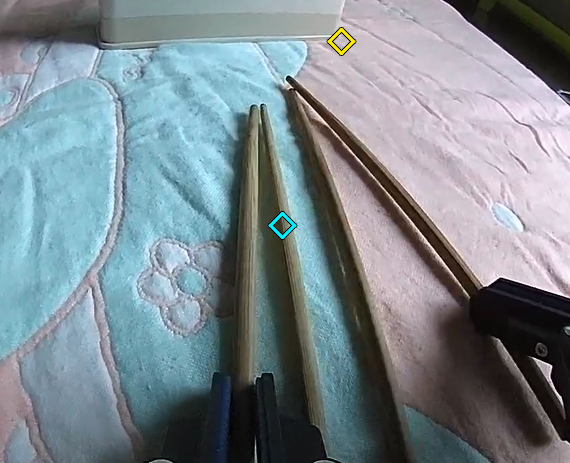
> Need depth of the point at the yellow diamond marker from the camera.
0.328 m
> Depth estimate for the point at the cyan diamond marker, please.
0.172 m
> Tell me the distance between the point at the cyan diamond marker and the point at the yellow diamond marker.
0.225 m
